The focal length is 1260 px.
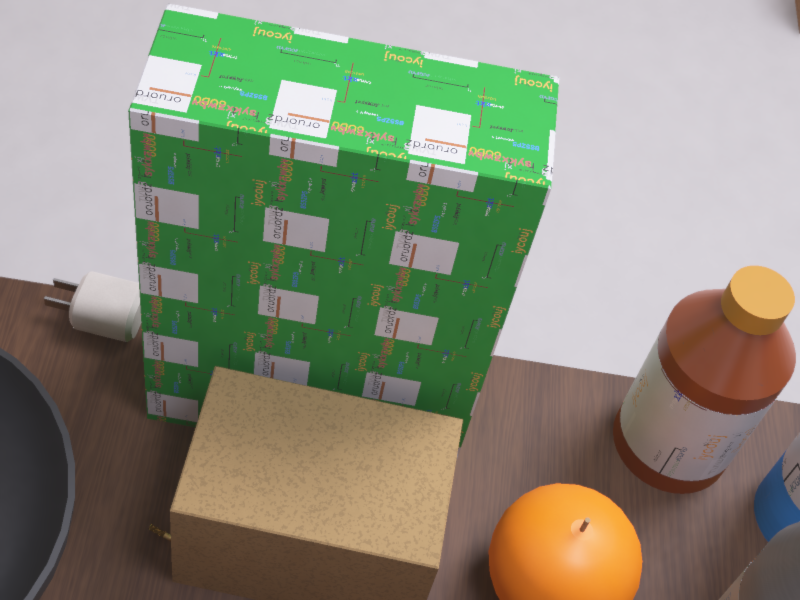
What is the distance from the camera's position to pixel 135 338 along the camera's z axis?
26.47 inches

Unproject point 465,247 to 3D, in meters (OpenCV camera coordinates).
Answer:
(0.026, -0.021, 0.502)

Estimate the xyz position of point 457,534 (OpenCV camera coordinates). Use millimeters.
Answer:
(29, 118, 630)

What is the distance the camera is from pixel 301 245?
1.687 feet

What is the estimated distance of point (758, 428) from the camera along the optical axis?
691 mm

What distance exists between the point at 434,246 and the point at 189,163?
0.10 metres

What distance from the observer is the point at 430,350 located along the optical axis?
22.16 inches

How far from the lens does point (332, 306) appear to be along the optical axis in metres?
0.55

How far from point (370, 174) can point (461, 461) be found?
0.23 metres

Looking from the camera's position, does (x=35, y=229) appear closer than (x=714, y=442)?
No

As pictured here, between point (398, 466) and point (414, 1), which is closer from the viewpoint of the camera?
point (398, 466)

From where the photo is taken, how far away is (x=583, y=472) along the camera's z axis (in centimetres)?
66.0

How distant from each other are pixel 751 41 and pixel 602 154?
38.3 cm

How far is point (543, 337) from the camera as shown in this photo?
1599 mm

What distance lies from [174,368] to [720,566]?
29.2 centimetres

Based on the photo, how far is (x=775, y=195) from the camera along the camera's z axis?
1799 millimetres

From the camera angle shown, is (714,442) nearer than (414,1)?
Yes
